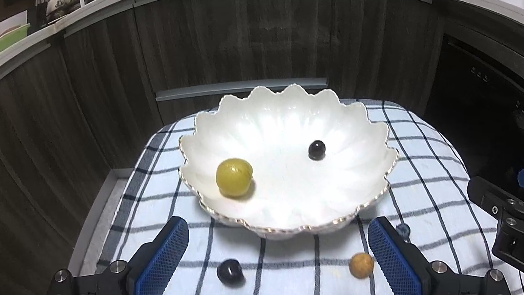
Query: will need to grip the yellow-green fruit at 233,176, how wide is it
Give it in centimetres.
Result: about 5 centimetres
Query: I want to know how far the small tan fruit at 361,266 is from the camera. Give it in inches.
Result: about 8 inches
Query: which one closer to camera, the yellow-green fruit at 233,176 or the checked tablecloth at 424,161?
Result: the yellow-green fruit
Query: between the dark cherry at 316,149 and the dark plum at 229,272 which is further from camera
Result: the dark cherry
